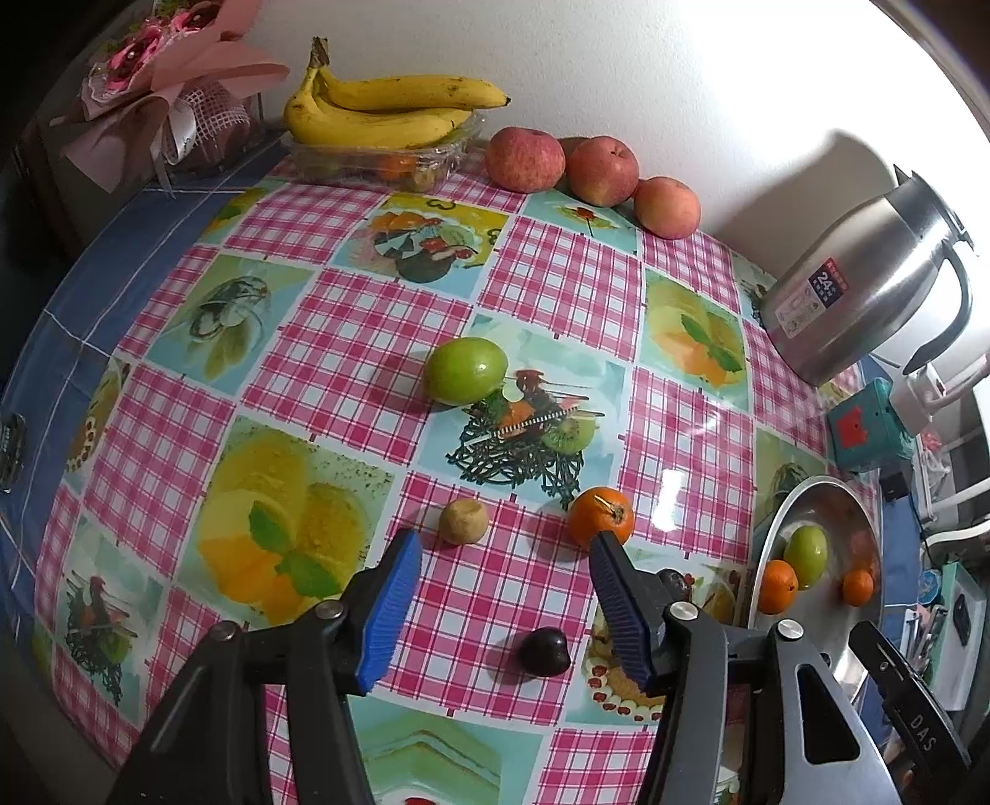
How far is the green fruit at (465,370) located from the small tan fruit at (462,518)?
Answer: 3.1 inches
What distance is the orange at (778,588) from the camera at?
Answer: 7.6 inches
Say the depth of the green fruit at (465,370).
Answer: 8.0 inches
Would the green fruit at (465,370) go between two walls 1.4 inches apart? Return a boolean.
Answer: false
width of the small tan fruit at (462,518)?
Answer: 1.0 inches
